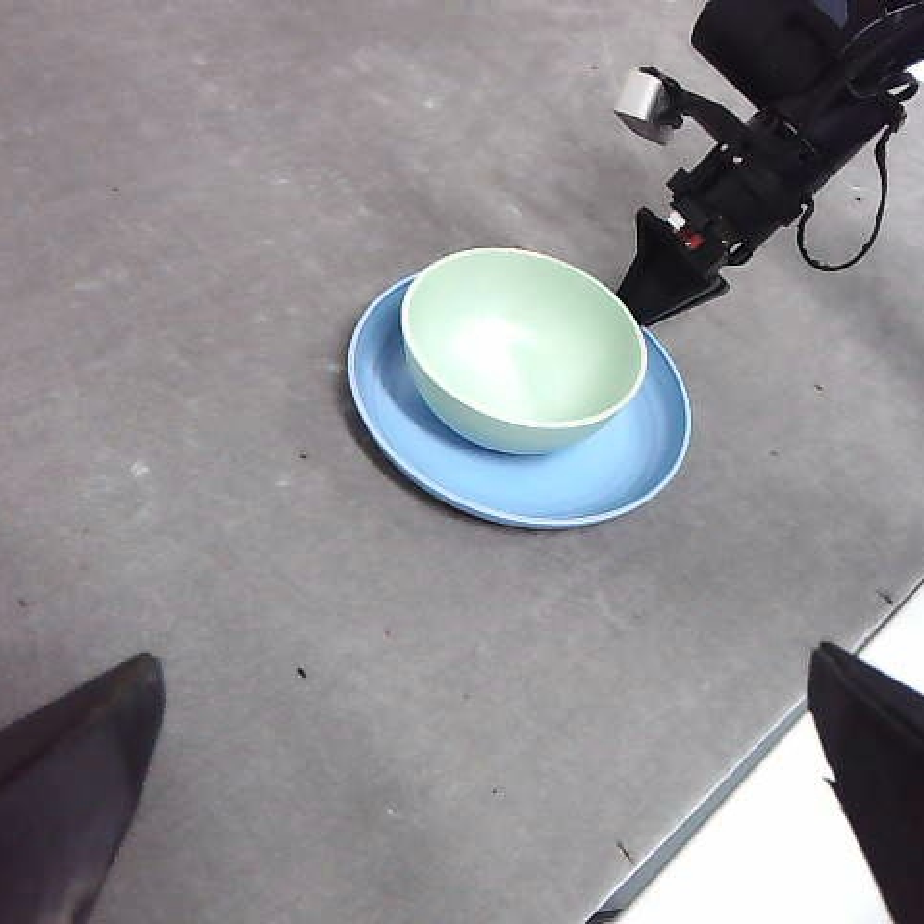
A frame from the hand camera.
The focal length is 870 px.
Input: For alignment with the green bowl seen at <524, 351>, would you move the gripper left or right?
Output: Right.
Input: tcp to the blue plate seen at <588, 482> along the approach axis, how far
Output: Around 34.0 cm.
Input: What is the projected distance from the fingertips to the green bowl seen at <524, 351> along the approach direction?
Output: Around 41.4 cm.
Input: If you want to line up with the blue plate seen at <588, 482>, is it a left or a right move?
Output: Right.
